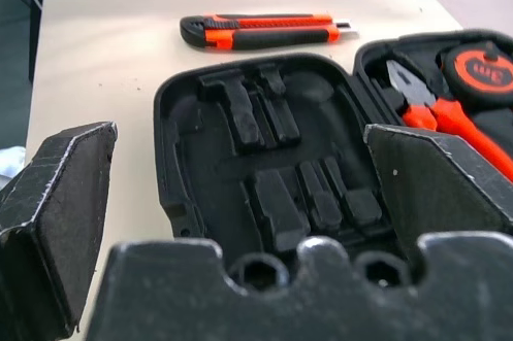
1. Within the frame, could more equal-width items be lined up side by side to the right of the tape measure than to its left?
No
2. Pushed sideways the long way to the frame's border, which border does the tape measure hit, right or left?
Left
